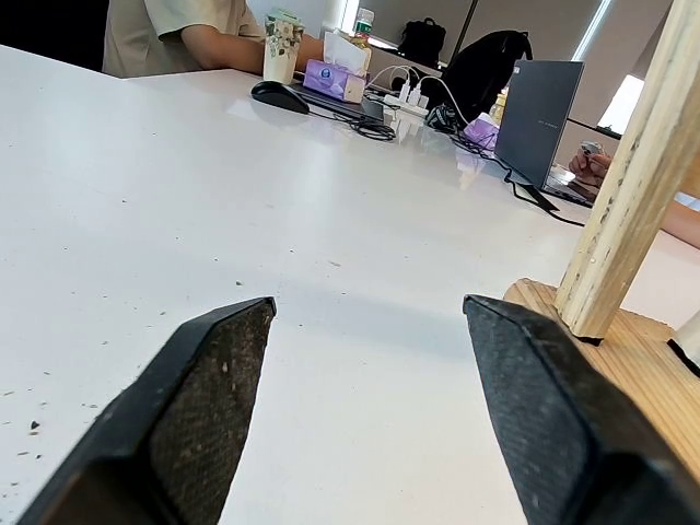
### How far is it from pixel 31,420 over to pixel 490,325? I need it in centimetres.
approx 14.4 centimeters

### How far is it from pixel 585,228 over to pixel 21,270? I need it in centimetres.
approx 29.8 centimeters

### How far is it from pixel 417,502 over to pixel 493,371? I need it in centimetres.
approx 6.8 centimeters

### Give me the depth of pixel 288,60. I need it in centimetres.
About 77.1 centimeters from the camera.

